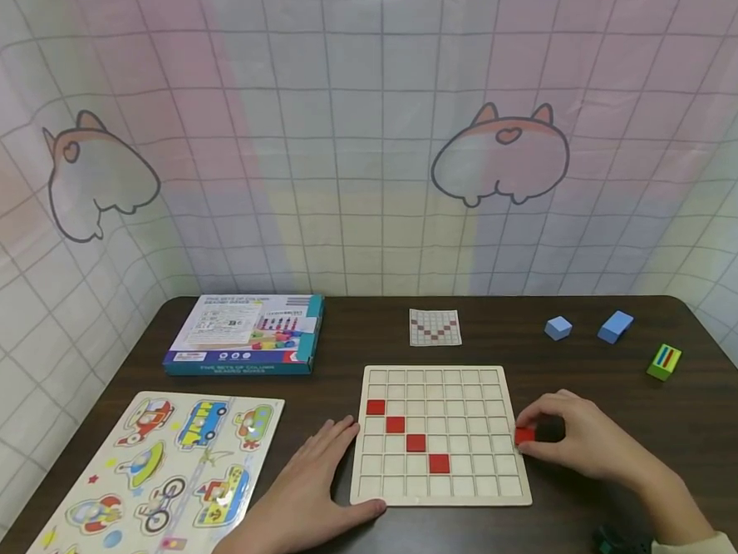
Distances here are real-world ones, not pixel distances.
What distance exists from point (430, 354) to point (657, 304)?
1.595 ft

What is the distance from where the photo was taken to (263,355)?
68.0cm

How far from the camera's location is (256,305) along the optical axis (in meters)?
0.78

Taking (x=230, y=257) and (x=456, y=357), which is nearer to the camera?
(x=456, y=357)

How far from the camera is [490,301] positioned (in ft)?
2.61

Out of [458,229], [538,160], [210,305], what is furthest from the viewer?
[210,305]

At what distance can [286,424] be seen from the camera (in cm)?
61.2

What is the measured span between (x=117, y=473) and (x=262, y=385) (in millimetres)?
206

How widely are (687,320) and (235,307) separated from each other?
2.781 feet

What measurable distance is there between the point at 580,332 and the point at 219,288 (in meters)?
0.69

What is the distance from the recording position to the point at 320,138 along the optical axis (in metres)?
0.61

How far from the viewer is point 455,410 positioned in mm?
604

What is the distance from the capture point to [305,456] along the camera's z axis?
0.53m

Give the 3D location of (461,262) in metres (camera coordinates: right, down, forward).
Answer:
(0.173, -0.030, 0.753)

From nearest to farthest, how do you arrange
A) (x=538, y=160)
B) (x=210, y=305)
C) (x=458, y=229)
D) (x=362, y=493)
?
(x=362, y=493) < (x=538, y=160) < (x=458, y=229) < (x=210, y=305)

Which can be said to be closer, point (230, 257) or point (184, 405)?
point (184, 405)

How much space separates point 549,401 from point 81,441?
0.63 m

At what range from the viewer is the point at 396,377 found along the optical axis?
659 mm

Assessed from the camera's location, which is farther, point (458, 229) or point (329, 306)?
point (329, 306)

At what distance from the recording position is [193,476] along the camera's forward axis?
562 millimetres

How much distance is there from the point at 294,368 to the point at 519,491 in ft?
1.22

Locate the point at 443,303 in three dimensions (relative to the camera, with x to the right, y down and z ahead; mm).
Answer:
(145, 56, 793)

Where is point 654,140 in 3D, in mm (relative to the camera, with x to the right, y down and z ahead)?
(410, -217, 550)
